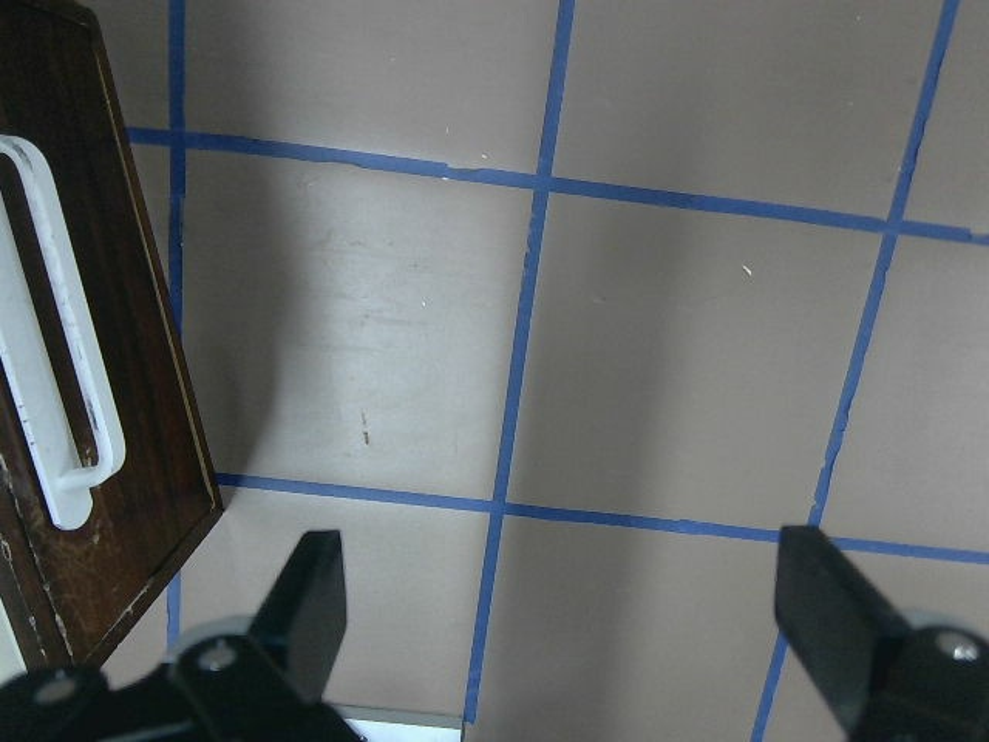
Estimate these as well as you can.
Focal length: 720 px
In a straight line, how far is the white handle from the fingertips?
About 27.9cm

